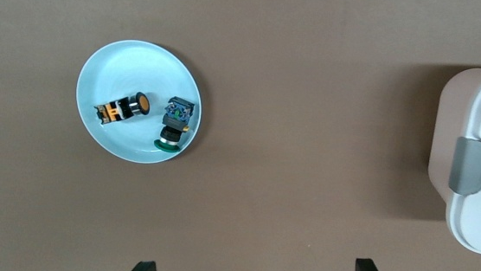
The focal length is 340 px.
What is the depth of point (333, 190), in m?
0.550
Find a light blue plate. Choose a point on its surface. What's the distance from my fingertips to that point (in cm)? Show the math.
Where the fingertips would meet: pixel (258, 266), depth ≈ 16.4 cm
Light blue plate: pixel (124, 68), depth ≈ 49.6 cm
Forward = object depth - fingertip depth = 49.6 - 16.4 = 33.2 cm
Right of the fingertips ≈ -22.1 cm
Down from the fingertips ≈ -16.8 cm
Distance = sqrt(forward^2 + right^2 + down^2) = sqrt(33.2^2 + (-22.1)^2 + (-16.8)^2) = 43.3 cm
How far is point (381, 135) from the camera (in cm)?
52.1
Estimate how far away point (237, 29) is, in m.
0.478
